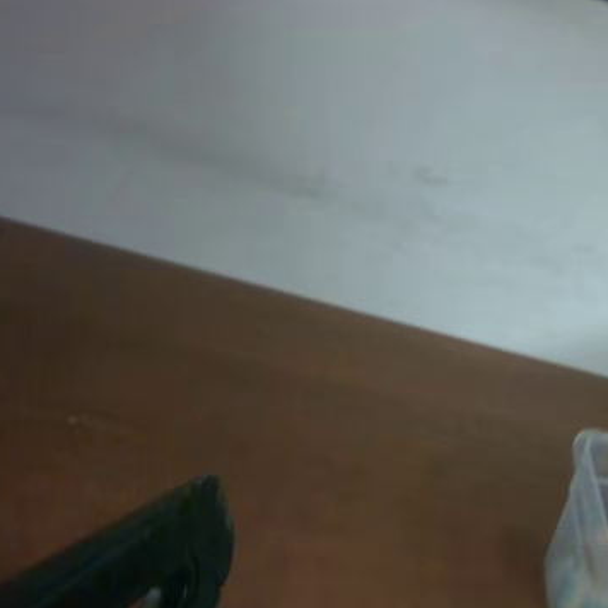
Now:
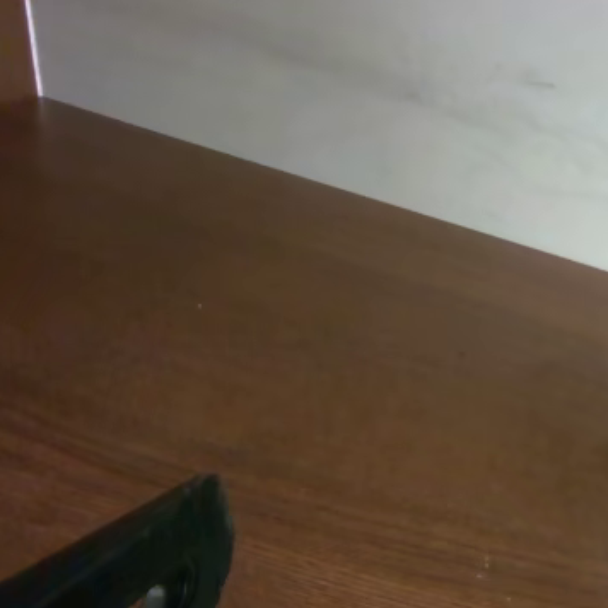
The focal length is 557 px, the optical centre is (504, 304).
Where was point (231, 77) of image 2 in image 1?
[123, 175]
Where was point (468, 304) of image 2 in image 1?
[367, 397]
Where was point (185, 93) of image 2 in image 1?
[72, 189]
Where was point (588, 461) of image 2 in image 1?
[480, 555]
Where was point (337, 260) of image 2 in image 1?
[231, 359]
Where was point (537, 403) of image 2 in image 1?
[431, 498]
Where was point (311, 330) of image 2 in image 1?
[197, 438]
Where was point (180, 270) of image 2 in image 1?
[54, 382]
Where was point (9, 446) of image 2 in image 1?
out of view
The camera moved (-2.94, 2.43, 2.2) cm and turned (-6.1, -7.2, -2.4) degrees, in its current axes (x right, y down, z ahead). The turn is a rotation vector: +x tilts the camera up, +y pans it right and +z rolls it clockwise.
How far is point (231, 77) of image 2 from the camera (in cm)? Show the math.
In image 1: (123, 175)
Lens distortion: small
Without the rotation = (123, 175) rotated by (6.1, 7.2, 2.4) degrees = (215, 109)
Parallax in y = 109 - 77 = 32 px
Pixels from centre = 109 - 304 = -195 px
Depth = (focal length * move down - pixels from centre * move ahead) / parallax = (557 * 2.43 - (-195) * 2.2) / 32 = (1353.51 - (-429)) / 32 = 1782.51 / 32 = 55.7 cm
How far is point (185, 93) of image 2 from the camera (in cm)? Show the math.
In image 1: (72, 189)
Lens distortion: too large to triangulate
Depth: about 57.8 cm
